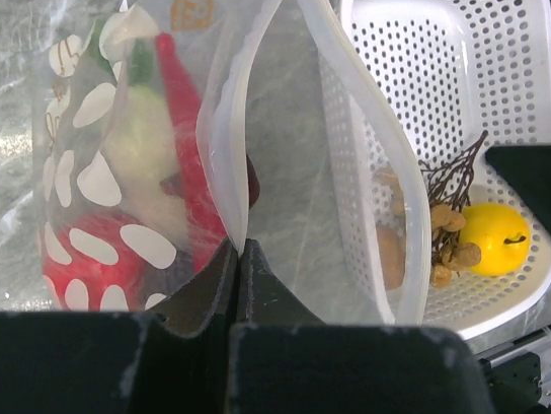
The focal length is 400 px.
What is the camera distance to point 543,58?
15.64 inches

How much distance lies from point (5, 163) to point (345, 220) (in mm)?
302

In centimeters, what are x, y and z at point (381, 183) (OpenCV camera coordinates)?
(11.1, -2.5, 42.2)

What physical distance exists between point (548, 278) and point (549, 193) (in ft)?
0.781

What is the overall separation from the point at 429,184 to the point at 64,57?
372mm

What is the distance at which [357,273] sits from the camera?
401 mm

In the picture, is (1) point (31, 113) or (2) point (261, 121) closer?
(1) point (31, 113)

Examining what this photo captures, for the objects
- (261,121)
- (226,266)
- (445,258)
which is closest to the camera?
(226,266)

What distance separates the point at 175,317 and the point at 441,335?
55mm

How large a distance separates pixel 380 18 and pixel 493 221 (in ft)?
0.786

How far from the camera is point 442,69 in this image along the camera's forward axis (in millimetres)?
446

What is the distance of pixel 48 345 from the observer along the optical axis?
31 mm

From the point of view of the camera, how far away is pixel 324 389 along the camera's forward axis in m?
0.030

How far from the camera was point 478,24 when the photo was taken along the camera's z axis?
1.422 feet

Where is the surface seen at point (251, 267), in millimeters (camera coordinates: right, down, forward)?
(-7, 17, 110)

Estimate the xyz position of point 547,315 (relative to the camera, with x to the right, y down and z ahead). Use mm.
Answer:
(384, 152, 572)

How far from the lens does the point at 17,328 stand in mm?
32

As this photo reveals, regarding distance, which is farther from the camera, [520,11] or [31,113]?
[520,11]

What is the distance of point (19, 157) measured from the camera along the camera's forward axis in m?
0.296

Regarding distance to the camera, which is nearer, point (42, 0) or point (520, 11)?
point (42, 0)

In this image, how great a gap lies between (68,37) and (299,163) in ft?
0.743

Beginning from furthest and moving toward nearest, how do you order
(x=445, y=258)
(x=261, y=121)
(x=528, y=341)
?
(x=528, y=341), (x=445, y=258), (x=261, y=121)

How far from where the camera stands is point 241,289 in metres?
0.094
